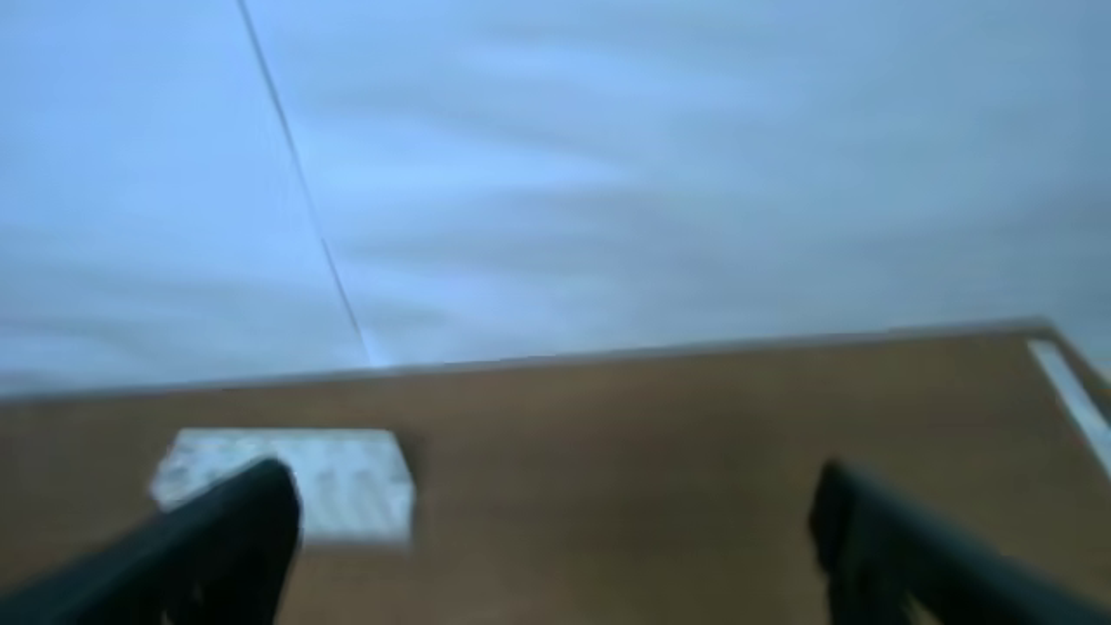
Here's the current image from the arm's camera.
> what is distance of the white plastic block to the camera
448 mm.
